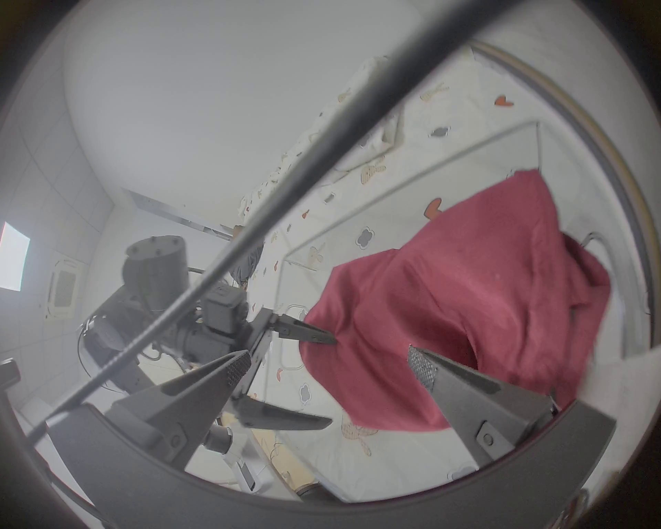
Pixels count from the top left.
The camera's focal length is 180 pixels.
Query: i need the depth for point (409, 117)
[metres] No need to be exact.
Result: 0.34 m
Query: please estimate depth for point (268, 258)
[metres] No need to be exact.
Result: 0.86 m
Query: From this vantage point, how far off is point (177, 274)? [metres] No need to be exact.
Result: 0.13 m
Query: please estimate depth for point (216, 186)
[metres] No need to be exact.
Result: 1.58 m
Query: Estimate the distance between the camera and point (256, 396). [metres] No need to be exact.
Result: 0.55 m
